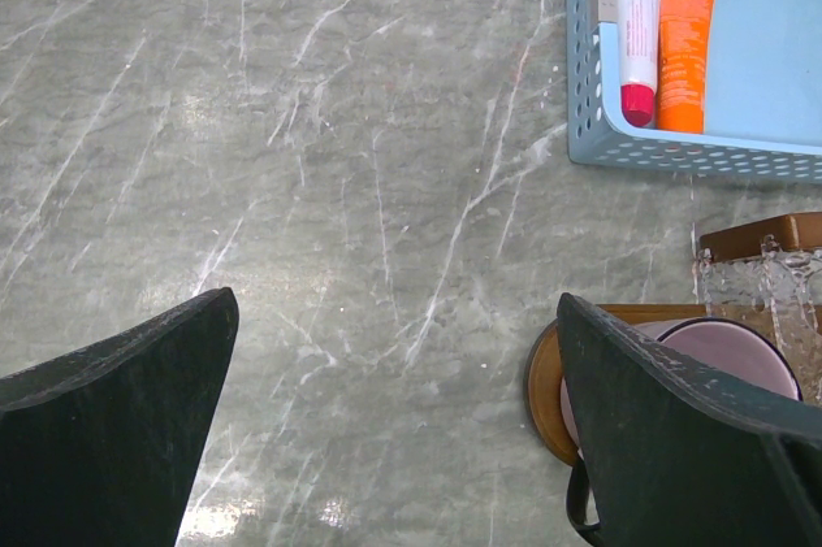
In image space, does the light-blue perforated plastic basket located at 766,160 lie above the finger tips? Yes.
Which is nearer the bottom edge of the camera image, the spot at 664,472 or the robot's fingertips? The spot at 664,472 is closer to the bottom edge than the robot's fingertips.
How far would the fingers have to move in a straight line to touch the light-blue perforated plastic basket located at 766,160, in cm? About 29.2 cm straight-line.
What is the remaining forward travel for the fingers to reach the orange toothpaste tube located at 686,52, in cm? Around 25.9 cm forward.
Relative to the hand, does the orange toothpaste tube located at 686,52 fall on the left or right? It's right for the orange toothpaste tube located at 686,52.
